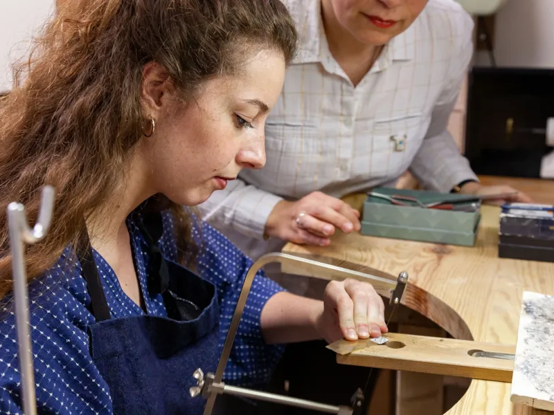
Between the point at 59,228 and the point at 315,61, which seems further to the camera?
the point at 315,61

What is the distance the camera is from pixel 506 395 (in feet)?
2.80

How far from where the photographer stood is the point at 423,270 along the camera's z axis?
128 centimetres

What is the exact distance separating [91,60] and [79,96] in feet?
0.17

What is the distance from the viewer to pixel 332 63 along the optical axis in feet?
4.98

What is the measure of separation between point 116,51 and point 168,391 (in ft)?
1.66

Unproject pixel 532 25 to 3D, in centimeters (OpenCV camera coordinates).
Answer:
(104, -74, 284)

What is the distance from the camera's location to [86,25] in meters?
0.91

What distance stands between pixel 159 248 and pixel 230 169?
0.29 m

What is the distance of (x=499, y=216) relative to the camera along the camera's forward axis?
4.56 feet

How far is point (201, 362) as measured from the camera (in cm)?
113

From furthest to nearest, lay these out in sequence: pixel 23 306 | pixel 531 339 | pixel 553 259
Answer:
pixel 553 259 → pixel 531 339 → pixel 23 306

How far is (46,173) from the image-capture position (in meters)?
0.89

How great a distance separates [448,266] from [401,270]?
9cm

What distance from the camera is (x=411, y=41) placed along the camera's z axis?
1.61 m

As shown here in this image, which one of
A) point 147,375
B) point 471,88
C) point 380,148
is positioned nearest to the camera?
point 147,375

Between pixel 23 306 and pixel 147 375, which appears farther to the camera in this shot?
pixel 147 375

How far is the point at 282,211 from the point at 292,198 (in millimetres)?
181

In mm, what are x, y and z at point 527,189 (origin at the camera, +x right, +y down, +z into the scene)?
(767, -54, 2143)

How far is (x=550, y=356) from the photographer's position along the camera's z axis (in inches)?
30.8

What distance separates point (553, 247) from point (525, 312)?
44cm

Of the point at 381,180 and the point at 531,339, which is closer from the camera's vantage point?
the point at 531,339

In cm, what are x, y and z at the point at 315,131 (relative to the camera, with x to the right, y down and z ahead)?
(9, -17, 157)
